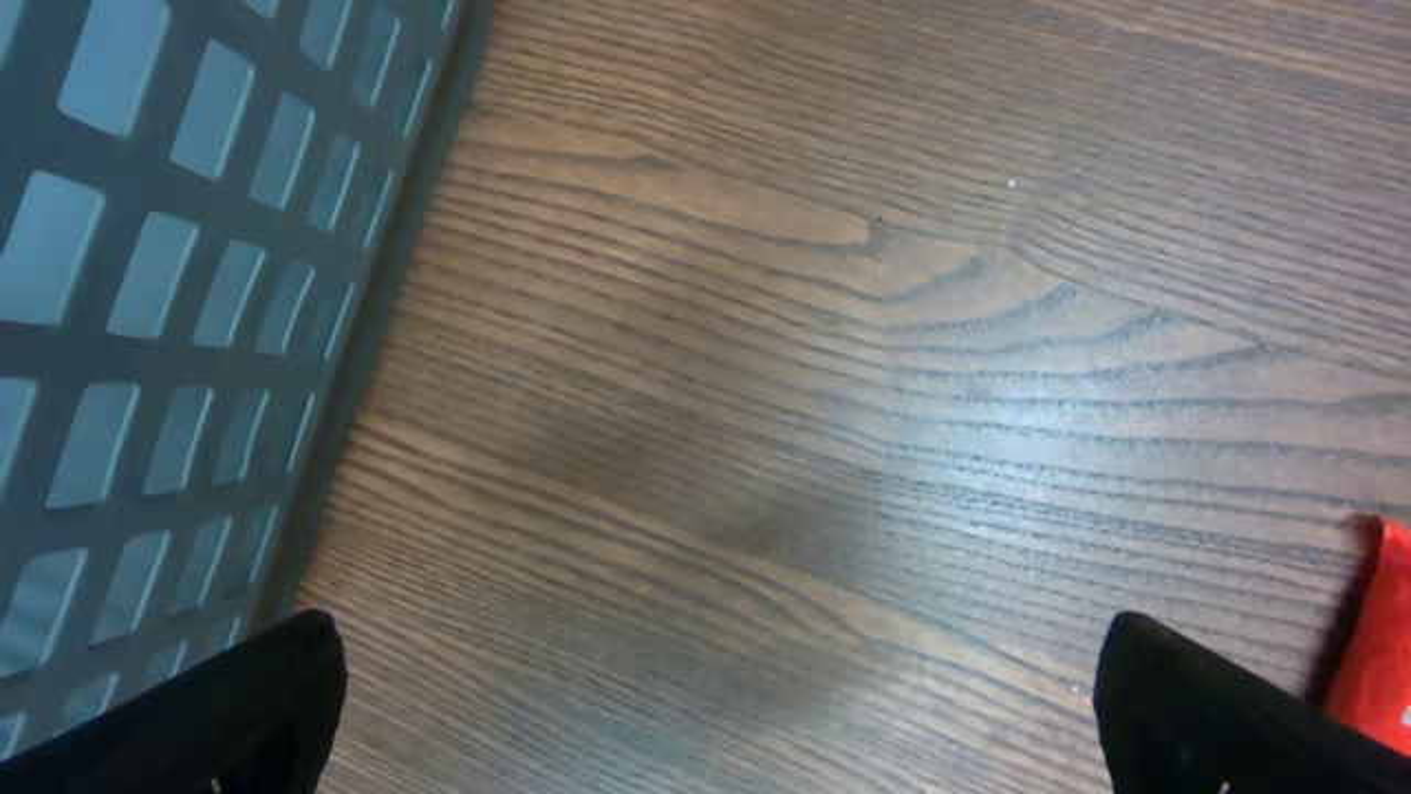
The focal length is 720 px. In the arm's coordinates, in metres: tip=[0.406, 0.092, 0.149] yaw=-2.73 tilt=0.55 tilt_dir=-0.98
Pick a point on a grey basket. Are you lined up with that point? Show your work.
Grey basket: pixel (228, 129)
Where the gripper would land: (754, 532)
Gap right in the image ≈ -0.108 m
Gap up in the image ≈ 0.095 m
Image right, in the arm's axes = (cos(yaw), sin(yaw)) = (cos(-2.73), sin(-2.73)) = (-0.916, -0.400)
Image up, in the arm's axes = (-sin(yaw), cos(yaw)) = (0.400, -0.916)
Move = gap right · image right + gap up · image up = -0.108 · (-0.916, -0.400) + 0.095 · (0.400, -0.916) = (0.137, -0.044) m
Goal = tip + move = (0.406, 0.092) + (0.137, -0.044) = (0.543, 0.048) m
Length of the move = √(0.137² + (-0.044)²) = 0.144 m
Lined up (within 0.02 m)? 0.144 ≥ 0.02, so no
